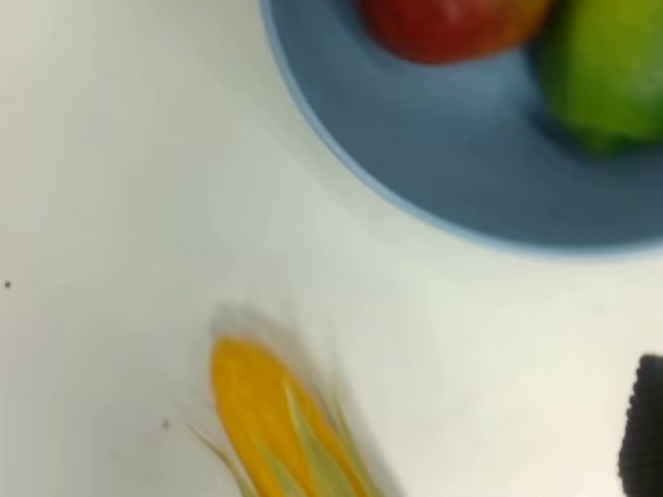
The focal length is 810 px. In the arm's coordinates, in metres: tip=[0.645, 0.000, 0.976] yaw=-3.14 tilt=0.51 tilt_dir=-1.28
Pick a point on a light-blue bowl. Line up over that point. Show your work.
Light-blue bowl: pixel (457, 143)
Where the gripper would land: (355, 328)
Offset right in the picture ≈ 0.040 m
Offset up in the picture ≈ 0.072 m
Picture right, in the arm's axes = (cos(yaw), sin(yaw)) = (cos(-3.14), sin(-3.14)) = (-1.000, -0.002)
Picture up, in the arm's axes = (-sin(yaw), cos(yaw)) = (0.002, -1.000)
Move = offset right * picture right + offset up * picture up = 0.040 * (-1.000, -0.002) + 0.072 * (0.002, -1.000) = (-0.040, -0.072) m
Target = tip + move = (0.645, 0.000) + (-0.040, -0.072) = (0.605, -0.072) m
Distance to move = sqrt((-0.040)^2 + (-0.072)^2) = 0.082 m
Lined up to begin with (within 0.02 m)? 0.082 >= 0.02, so no
